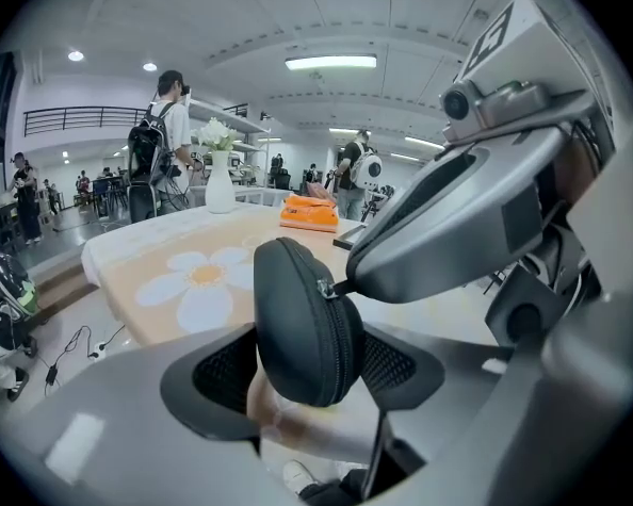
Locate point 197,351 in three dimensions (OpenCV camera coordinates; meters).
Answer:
(-0.055, 0.048, 0.059)

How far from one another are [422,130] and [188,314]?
546.0 centimetres

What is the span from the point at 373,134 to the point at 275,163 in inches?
121.34

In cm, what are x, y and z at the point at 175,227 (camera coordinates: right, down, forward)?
(-36.2, -6.3, 32.4)

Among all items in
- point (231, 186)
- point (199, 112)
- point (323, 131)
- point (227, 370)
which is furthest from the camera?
point (323, 131)

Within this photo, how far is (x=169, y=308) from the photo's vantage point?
13.1cm

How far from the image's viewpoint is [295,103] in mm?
2897

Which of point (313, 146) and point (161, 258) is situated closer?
point (161, 258)

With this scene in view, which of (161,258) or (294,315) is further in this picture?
(161,258)

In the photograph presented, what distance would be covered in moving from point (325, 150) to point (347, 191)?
3.317 m

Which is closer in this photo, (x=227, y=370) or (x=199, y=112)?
(x=227, y=370)

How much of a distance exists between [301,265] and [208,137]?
50.5 cm

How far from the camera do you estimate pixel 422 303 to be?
0.675ft

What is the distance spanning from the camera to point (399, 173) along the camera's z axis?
4489 mm

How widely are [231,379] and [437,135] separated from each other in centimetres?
569.5

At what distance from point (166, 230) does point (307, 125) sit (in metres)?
5.300

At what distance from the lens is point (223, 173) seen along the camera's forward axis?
44.1 centimetres

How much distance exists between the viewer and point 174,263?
7.86 inches

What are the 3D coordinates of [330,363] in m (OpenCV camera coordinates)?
(0.008, 0.057, 0.074)

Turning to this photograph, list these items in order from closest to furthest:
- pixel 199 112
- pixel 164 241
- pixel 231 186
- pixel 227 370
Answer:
pixel 227 370, pixel 164 241, pixel 231 186, pixel 199 112

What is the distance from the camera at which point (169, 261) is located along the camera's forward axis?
0.664 ft

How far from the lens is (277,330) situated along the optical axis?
8.4cm

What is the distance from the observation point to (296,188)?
4822mm
